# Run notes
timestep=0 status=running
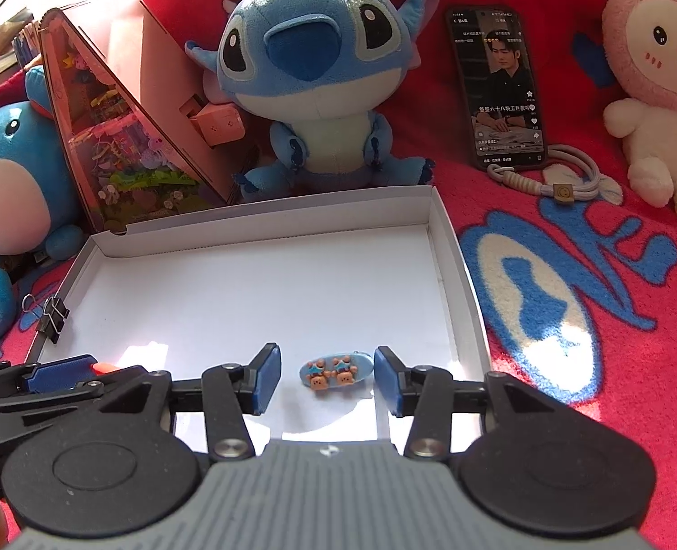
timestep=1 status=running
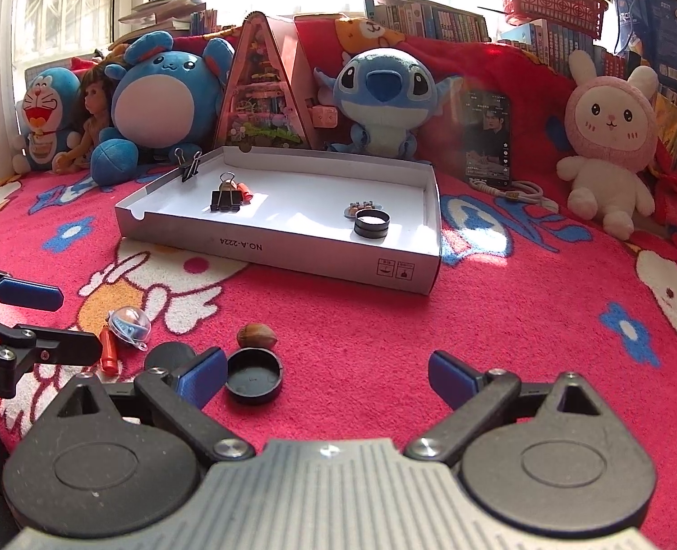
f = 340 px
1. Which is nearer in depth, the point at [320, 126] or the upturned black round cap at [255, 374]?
the upturned black round cap at [255, 374]
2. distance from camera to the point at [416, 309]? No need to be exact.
about 23 cm
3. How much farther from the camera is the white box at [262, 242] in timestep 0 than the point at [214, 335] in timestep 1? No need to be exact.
4 cm
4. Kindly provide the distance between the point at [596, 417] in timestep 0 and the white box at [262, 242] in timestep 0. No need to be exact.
about 25 cm
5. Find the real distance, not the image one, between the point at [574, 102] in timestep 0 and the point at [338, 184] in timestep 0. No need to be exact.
about 27 cm
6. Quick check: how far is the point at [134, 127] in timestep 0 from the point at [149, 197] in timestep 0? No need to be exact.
about 7 cm
